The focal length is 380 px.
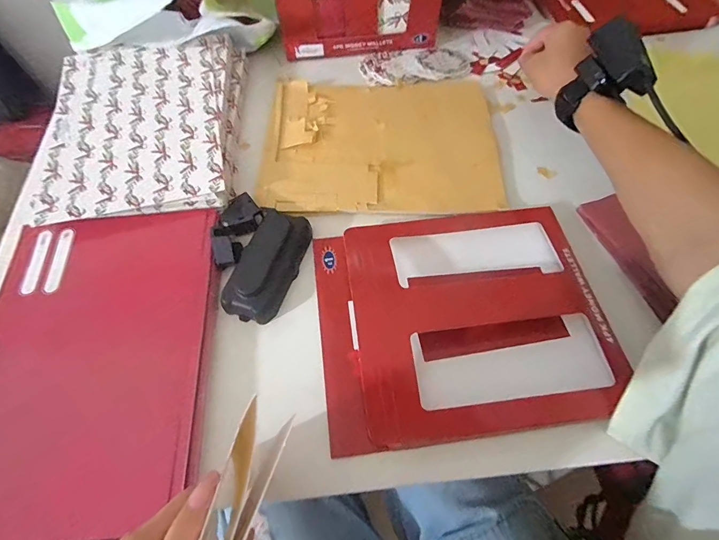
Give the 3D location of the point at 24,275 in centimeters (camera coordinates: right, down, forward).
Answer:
(-29.9, 0.4, 34.2)

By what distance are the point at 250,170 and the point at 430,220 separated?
0.658ft

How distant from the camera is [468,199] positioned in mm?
391

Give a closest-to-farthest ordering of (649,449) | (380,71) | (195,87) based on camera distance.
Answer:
(649,449) → (195,87) → (380,71)

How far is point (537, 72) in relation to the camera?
40.6 centimetres

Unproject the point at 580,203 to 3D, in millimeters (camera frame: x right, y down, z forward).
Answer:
(227, -68, 394)

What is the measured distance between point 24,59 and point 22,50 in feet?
0.05

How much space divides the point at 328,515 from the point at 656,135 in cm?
43.6

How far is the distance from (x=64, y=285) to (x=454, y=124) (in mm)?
422

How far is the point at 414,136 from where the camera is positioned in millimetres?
429

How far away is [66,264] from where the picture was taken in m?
0.35

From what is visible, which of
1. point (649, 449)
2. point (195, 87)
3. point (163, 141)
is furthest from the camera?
point (195, 87)

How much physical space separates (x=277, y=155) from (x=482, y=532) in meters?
0.43

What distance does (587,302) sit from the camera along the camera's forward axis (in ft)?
1.05

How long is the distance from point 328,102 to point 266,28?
12.7 centimetres

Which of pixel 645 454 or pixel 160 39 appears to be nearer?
pixel 645 454

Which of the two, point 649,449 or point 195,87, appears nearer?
point 649,449

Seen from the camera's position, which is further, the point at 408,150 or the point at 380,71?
the point at 380,71

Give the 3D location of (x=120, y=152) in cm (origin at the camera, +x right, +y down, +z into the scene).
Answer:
(-24.5, -12.1, 39.3)

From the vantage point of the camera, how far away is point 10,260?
13.93 inches

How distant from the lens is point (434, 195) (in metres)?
0.40

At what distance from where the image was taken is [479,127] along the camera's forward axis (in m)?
0.43

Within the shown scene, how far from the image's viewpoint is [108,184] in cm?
37.0
